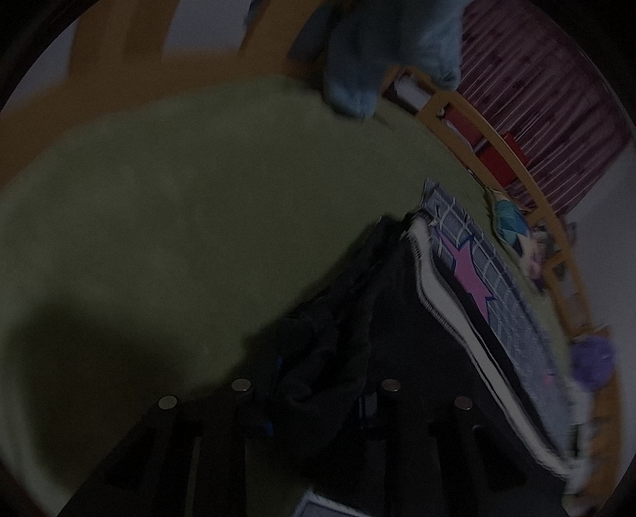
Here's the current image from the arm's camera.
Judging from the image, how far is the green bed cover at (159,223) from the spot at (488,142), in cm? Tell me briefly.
About 234 cm apart.
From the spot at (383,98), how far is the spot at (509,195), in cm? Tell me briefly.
Looks like 162 cm.
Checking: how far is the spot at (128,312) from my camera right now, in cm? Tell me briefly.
Looks like 9 cm.
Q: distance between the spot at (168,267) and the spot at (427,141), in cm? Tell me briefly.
The distance is about 89 cm.
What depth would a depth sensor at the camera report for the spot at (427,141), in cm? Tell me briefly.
It's about 70 cm away.
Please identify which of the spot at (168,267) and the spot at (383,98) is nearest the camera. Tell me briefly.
That's the spot at (168,267).
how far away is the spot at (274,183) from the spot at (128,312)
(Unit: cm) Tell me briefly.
Straight line: 15 cm.
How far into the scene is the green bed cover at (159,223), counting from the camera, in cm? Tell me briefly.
About 12 cm.
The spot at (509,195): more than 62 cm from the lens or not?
Yes
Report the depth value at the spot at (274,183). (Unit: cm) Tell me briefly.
I'd estimate 19 cm.
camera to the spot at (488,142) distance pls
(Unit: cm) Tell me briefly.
145 cm from the camera.
